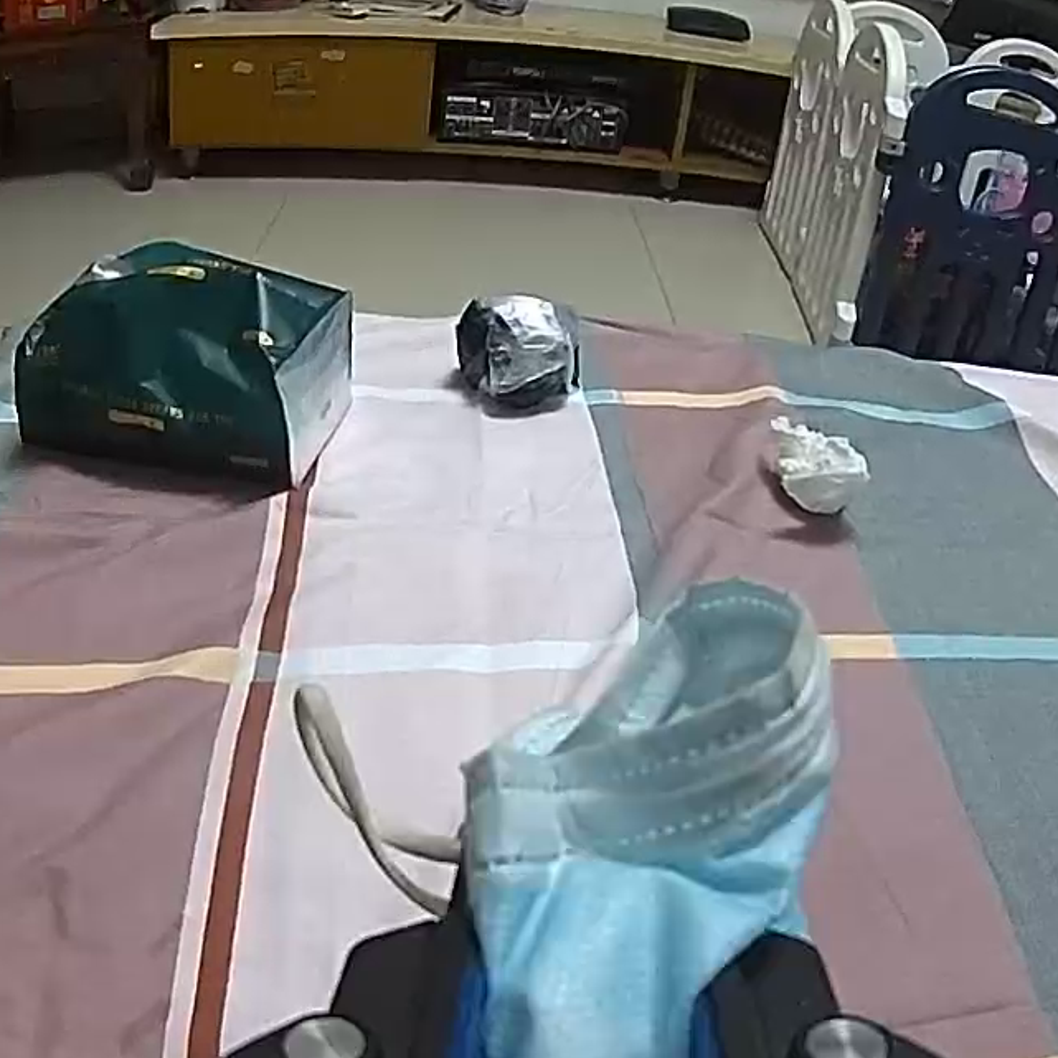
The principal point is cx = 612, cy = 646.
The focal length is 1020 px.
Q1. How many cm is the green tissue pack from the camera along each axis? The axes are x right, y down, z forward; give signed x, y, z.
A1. (-18.5, -11.0, 44.0)

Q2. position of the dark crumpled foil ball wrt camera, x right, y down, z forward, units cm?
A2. (-3.3, -13.5, 53.0)

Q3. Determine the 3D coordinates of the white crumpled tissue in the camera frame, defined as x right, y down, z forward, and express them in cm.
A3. (11.7, -6.5, 48.5)

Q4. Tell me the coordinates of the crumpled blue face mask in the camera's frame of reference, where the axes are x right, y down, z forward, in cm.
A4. (0.7, 2.4, 10.0)

